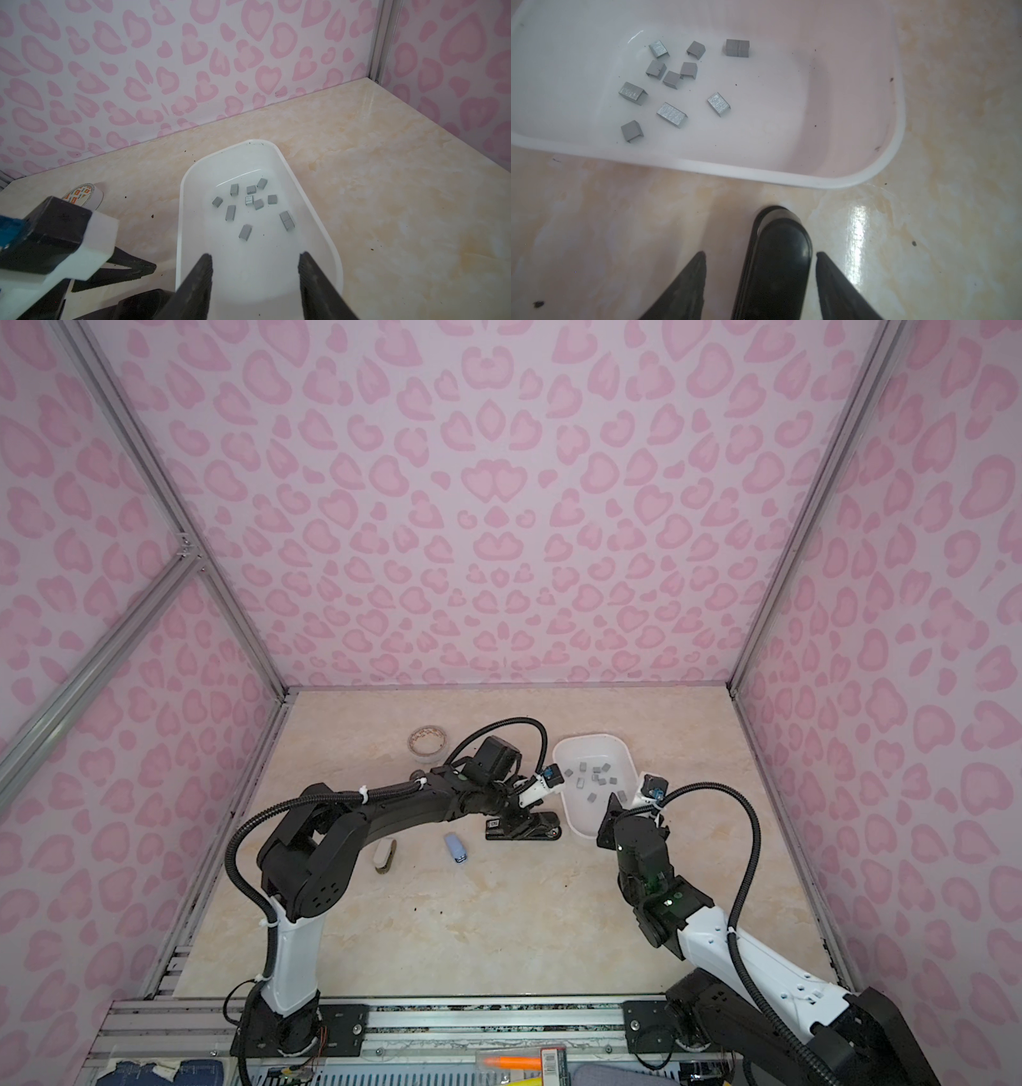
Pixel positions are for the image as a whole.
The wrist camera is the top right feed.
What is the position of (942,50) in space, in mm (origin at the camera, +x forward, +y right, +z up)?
(202, 208, 115)

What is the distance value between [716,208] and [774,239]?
0.253 ft

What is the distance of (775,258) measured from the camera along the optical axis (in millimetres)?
82

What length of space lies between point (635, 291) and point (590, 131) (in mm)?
126

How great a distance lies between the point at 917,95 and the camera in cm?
18.5

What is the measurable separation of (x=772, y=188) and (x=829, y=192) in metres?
0.05

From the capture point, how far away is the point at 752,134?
0.536 ft

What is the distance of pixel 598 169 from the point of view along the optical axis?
153 millimetres

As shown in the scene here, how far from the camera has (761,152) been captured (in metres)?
0.16

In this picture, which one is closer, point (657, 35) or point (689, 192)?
point (689, 192)

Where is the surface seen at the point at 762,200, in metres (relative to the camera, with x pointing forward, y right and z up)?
(0.151, 0.002, -0.032)

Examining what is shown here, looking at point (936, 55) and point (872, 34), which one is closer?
point (872, 34)

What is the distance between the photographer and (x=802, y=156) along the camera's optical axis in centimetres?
15.9

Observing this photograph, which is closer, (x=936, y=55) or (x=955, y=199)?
(x=955, y=199)

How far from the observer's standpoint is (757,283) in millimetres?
80

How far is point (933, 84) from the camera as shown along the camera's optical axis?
0.19m

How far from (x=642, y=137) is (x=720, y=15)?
132mm
